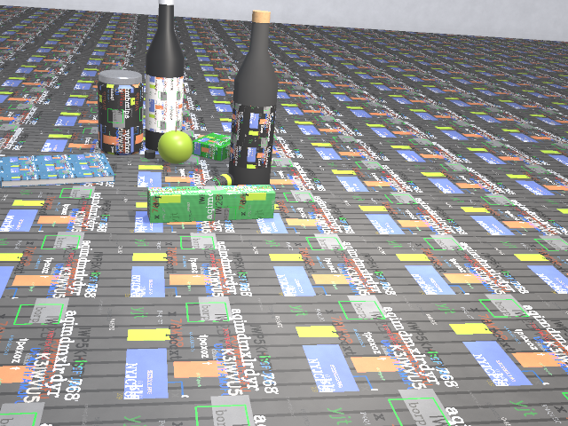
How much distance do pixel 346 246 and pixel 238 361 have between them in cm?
34.0

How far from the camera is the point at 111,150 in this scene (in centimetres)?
125.3

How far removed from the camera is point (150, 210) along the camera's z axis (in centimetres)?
96.7

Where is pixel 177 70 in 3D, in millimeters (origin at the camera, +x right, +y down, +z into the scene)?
(-208, -278, 1258)

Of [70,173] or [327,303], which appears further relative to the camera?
[70,173]

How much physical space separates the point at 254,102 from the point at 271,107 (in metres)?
0.033

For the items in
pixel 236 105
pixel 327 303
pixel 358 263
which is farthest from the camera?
pixel 236 105

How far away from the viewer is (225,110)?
5.506 ft

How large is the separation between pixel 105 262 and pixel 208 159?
1.579 ft

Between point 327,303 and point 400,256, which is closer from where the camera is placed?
point 327,303

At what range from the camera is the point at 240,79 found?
108.8cm

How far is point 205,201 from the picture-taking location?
989mm

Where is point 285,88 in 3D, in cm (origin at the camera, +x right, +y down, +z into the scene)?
(0.4, -38.6, 201.1)

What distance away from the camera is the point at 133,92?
1223mm

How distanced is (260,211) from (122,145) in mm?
379

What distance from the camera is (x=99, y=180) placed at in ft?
3.661

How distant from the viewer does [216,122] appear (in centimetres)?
155.5
